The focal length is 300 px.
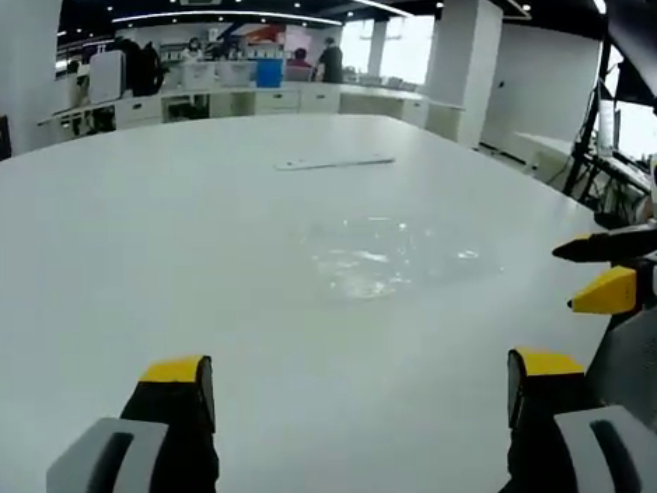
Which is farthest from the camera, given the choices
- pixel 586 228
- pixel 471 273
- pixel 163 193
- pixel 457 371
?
pixel 586 228

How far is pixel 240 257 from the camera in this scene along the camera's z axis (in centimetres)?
32.7

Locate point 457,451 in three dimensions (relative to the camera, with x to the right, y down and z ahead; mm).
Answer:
(85, 148, 158)

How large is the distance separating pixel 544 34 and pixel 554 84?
1017 millimetres

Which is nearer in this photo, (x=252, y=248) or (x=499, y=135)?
(x=252, y=248)

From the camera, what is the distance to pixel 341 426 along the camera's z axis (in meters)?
0.18

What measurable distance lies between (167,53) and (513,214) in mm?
6284

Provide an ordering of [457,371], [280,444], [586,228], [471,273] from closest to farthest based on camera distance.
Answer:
[280,444], [457,371], [471,273], [586,228]

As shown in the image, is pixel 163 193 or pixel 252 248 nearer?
pixel 252 248

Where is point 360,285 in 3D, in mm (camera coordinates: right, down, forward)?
(33, 40, 308)

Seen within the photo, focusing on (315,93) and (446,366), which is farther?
(315,93)

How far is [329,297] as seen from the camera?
0.29 meters

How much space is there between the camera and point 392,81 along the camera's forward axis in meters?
4.54

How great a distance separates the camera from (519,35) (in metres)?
3.51

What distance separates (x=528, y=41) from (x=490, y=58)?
3.955 feet

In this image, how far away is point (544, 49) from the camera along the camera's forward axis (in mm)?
3240

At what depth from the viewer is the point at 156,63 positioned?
5.280 ft

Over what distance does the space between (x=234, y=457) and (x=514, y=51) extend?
19.964ft

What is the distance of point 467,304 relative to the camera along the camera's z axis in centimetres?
29.0

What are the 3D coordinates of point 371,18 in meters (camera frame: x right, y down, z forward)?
(0.818, -4.831, 4.932)

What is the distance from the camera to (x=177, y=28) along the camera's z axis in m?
4.16

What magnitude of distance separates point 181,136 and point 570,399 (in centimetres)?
92.1

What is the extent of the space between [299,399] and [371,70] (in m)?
6.12
